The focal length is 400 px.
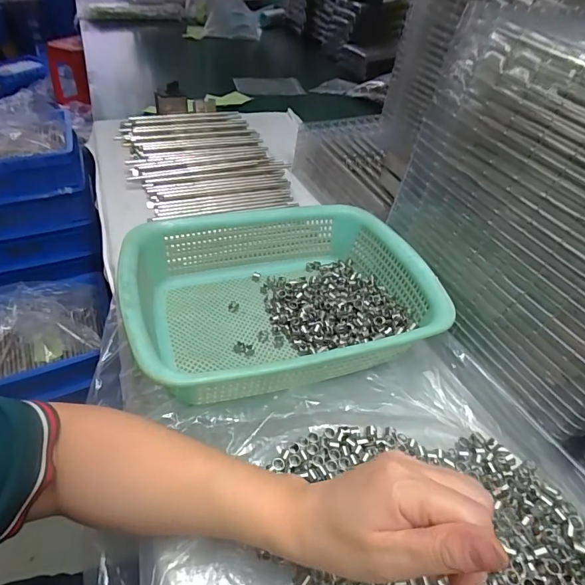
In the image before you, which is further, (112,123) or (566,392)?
(112,123)

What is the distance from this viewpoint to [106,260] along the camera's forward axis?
1.633 ft

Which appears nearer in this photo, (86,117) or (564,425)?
(564,425)

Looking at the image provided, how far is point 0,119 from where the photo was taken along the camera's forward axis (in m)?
0.987

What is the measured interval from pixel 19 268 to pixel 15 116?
15.74 inches

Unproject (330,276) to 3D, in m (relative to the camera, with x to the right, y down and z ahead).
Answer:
(0.046, -0.019, 0.490)

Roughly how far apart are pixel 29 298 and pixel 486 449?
1.038m

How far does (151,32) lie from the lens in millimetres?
1445

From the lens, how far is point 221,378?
11.53 inches

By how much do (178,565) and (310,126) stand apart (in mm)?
630

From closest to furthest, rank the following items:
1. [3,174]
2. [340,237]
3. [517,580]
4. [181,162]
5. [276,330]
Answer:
[517,580] → [276,330] → [340,237] → [181,162] → [3,174]

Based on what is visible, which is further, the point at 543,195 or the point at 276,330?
the point at 276,330

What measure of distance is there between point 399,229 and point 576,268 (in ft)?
0.625

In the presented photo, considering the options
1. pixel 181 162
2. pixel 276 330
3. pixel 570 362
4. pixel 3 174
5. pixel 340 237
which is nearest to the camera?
pixel 570 362

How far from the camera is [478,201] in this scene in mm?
358

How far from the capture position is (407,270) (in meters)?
0.438

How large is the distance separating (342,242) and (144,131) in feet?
1.478

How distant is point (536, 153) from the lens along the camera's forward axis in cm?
30.3

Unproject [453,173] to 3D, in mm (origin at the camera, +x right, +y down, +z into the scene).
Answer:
(150, -111, 379)

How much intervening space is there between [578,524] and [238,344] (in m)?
0.314

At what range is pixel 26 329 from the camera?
92.5cm

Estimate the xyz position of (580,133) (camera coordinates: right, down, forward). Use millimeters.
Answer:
(193, -107, 276)

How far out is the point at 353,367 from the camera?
390 mm
